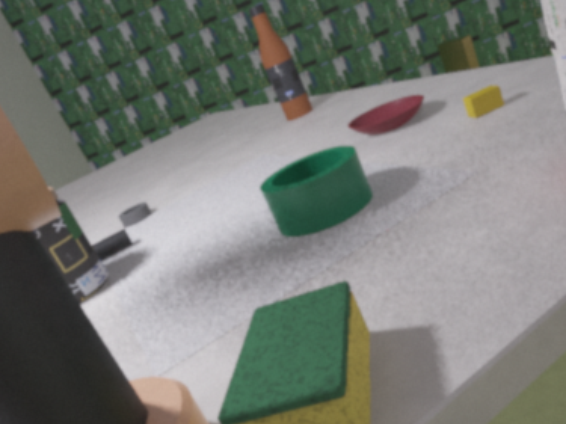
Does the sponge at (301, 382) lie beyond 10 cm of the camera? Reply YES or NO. YES
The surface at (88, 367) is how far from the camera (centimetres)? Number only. 23.8
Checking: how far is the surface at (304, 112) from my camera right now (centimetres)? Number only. 111.7
